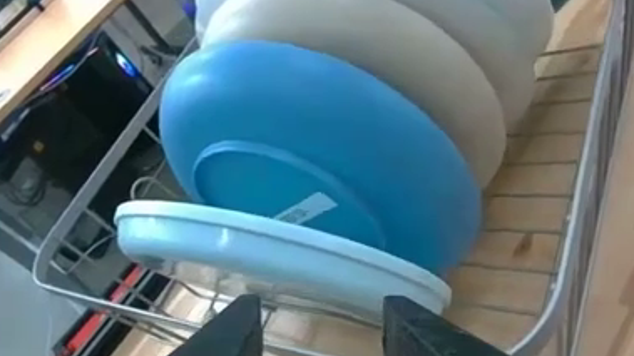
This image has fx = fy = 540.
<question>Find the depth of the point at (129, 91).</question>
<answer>The estimated depth of the point at (129, 91) from the camera is 248.4 cm.</answer>
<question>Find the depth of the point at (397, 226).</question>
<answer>The estimated depth of the point at (397, 226) from the camera is 25.5 cm.</answer>
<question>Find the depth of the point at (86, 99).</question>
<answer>The estimated depth of the point at (86, 99) from the camera is 229.3 cm.</answer>
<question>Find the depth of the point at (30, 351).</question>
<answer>The estimated depth of the point at (30, 351) from the camera is 200.8 cm.</answer>
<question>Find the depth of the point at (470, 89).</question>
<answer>The estimated depth of the point at (470, 89) from the camera is 26.6 cm.</answer>
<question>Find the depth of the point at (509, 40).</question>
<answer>The estimated depth of the point at (509, 40) from the camera is 27.4 cm.</answer>
